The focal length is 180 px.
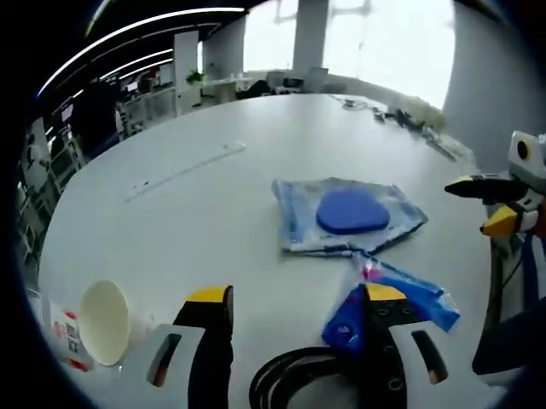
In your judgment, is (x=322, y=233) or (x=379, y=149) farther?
(x=379, y=149)

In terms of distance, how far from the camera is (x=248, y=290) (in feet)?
0.55

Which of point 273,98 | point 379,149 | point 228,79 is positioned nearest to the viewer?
point 379,149

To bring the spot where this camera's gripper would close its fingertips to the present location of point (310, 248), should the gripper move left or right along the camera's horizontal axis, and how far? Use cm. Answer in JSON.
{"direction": "right", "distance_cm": 2.5}

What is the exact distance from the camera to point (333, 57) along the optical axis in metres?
1.78

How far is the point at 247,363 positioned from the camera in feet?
0.37

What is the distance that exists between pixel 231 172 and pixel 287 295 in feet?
0.78

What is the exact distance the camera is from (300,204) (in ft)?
0.78

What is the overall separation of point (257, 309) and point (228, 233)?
103mm

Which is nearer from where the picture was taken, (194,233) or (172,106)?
(194,233)

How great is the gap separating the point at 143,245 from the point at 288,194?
221 millimetres

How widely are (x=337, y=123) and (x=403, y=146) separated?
0.24 metres

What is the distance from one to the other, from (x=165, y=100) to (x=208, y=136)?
1.67 m

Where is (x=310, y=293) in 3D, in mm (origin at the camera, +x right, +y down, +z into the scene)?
(20, 84, 168)

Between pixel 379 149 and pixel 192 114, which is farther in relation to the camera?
pixel 192 114

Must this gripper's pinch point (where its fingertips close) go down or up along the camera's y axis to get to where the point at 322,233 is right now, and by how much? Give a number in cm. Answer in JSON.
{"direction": "up", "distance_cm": 2.2}

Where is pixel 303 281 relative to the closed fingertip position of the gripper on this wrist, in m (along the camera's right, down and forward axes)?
(0.016, 0.024, 0.053)

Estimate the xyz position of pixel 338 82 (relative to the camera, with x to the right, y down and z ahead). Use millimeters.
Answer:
(648, -1737, 1945)

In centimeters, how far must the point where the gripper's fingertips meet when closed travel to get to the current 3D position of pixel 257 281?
6.4

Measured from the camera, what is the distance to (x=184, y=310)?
2.77 inches

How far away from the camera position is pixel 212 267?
0.596ft

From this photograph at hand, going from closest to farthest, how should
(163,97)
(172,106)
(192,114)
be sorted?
(192,114) → (163,97) → (172,106)

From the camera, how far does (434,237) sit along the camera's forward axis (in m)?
0.22

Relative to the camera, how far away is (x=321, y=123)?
554 millimetres

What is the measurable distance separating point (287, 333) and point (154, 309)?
0.474ft

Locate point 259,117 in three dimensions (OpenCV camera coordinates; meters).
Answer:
(-0.108, -0.329, 0.573)

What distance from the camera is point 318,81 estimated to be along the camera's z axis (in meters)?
1.64
